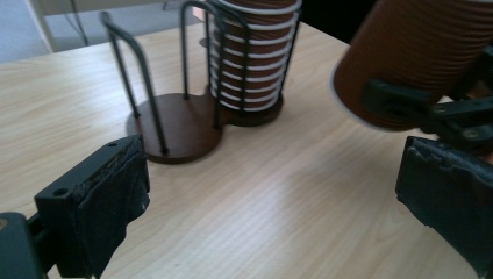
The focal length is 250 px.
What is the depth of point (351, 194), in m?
0.258
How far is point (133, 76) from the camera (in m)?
0.362
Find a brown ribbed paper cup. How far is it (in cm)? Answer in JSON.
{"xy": [421, 38], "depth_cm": 15.3}
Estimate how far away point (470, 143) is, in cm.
14.9
